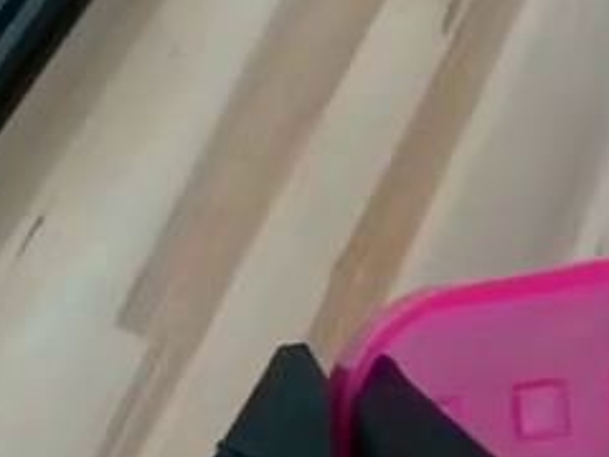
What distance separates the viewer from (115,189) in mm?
260

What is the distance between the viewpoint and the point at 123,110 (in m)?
0.274

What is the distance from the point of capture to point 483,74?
27.4cm

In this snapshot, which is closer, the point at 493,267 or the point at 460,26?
the point at 493,267

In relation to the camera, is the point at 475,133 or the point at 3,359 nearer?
the point at 3,359

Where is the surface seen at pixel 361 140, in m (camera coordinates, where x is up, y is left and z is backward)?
(0.028, -0.018, -0.265)

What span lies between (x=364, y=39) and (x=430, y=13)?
0.082 feet

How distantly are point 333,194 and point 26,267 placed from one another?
0.319 ft

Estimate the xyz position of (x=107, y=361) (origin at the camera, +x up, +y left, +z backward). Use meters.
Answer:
(-0.039, 0.057, -0.235)

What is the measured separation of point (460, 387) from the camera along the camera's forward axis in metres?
0.112

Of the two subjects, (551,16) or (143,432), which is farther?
(551,16)

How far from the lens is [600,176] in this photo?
25.6 centimetres

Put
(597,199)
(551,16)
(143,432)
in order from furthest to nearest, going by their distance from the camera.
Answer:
1. (551,16)
2. (597,199)
3. (143,432)

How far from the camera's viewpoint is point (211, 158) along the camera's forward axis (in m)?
0.264

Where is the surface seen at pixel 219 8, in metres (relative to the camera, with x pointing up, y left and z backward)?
(0.077, 0.030, -0.291)

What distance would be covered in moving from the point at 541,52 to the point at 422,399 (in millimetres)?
214

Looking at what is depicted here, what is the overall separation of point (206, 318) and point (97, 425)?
1.69 inches

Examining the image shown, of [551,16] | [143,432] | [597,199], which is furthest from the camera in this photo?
[551,16]

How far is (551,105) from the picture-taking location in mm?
268

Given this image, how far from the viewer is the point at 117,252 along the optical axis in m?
0.250

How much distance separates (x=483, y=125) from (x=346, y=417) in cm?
19.4

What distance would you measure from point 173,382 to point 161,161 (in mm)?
74

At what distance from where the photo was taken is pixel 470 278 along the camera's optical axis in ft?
0.809
